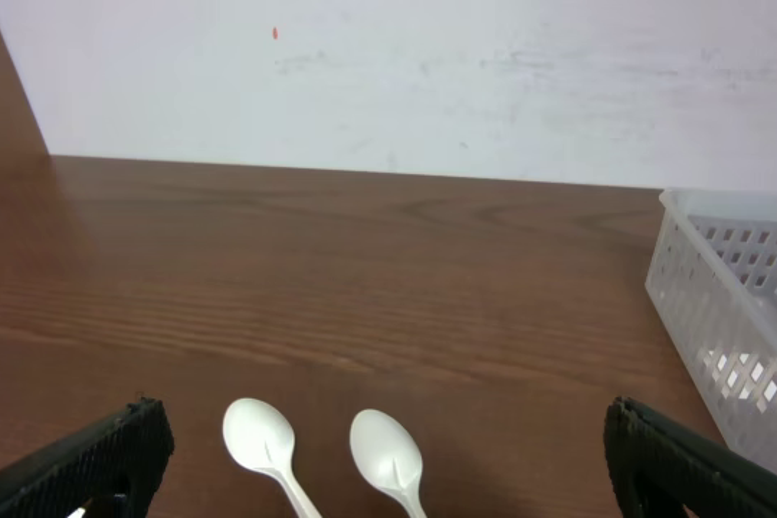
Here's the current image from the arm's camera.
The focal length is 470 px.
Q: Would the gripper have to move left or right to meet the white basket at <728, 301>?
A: Looks like right.
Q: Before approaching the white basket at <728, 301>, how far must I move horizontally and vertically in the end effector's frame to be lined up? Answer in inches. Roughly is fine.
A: You'd move 8 inches to the right and 3 inches down.
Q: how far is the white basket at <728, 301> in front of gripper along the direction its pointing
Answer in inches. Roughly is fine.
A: 6 inches from the fingertips.
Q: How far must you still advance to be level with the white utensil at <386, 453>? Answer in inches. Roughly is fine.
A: 5 inches or so.
